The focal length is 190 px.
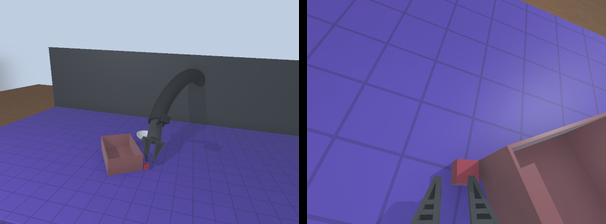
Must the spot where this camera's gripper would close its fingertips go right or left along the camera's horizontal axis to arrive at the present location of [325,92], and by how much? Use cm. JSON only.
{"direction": "left", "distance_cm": 11.3}

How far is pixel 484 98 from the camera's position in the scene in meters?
0.21

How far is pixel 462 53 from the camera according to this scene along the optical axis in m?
0.23

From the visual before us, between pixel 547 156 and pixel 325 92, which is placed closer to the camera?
pixel 325 92

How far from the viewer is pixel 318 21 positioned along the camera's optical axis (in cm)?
19.2

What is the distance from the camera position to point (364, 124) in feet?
0.53

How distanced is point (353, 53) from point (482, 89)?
13.8 cm

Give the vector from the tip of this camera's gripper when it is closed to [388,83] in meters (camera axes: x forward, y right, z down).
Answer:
(0.046, -0.065, -0.079)

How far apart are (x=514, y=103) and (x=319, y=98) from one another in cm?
19.2

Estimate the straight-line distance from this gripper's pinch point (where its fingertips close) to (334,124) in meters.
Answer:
0.11

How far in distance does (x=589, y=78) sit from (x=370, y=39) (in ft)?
0.98

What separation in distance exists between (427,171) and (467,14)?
0.22 meters

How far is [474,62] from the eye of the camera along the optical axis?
226 mm

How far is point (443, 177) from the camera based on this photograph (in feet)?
0.53

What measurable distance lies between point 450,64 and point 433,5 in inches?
3.93

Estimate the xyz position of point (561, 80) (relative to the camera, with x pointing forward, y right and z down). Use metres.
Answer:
(0.255, 0.143, -0.043)

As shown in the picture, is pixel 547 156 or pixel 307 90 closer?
pixel 307 90

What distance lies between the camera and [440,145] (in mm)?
172

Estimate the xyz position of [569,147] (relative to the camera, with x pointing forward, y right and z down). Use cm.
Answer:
(20.6, 12.5, 3.9)

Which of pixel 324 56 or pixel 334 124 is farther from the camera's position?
pixel 324 56

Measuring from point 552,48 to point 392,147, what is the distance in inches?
10.39

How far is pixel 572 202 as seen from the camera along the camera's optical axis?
7.05 inches

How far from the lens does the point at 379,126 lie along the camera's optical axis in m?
0.16

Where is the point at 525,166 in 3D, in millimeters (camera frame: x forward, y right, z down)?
(182, 67, 53)
